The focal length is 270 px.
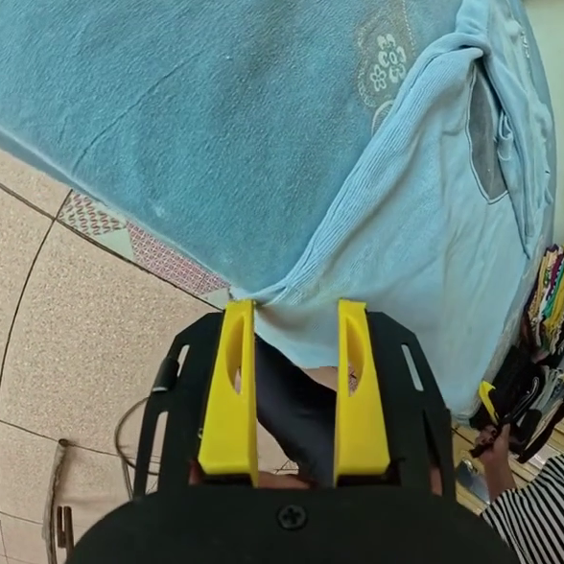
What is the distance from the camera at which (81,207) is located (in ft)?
1.90

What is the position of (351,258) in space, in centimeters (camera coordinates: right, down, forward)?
(5.4, -1.9, 20.4)

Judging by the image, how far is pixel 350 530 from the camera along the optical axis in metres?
0.04

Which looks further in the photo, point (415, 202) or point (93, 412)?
point (93, 412)

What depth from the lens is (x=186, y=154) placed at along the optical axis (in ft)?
0.43

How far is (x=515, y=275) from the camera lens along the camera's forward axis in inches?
22.97

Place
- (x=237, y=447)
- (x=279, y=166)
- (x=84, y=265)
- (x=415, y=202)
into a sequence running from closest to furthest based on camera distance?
1. (x=237, y=447)
2. (x=279, y=166)
3. (x=415, y=202)
4. (x=84, y=265)

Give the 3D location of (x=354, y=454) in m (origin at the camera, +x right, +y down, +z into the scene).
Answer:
(0.019, 0.044, 0.059)

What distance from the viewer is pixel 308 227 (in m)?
0.18

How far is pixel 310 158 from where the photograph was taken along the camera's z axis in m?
0.17

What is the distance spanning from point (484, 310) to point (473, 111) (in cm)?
40.5

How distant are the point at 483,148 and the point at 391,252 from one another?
0.812 feet

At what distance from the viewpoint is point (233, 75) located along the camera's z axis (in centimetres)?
12.3

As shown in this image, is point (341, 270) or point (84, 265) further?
point (84, 265)

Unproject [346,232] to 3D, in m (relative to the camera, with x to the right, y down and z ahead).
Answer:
(0.044, -0.034, 0.180)

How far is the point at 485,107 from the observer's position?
0.27 metres

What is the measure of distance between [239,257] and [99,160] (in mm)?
107

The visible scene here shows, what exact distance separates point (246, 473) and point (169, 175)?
0.468ft

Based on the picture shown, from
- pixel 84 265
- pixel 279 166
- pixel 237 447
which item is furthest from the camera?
pixel 84 265

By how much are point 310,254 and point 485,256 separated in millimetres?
393

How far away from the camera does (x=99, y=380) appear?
0.72 m

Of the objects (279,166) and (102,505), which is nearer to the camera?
(279,166)

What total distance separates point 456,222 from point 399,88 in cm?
17.5
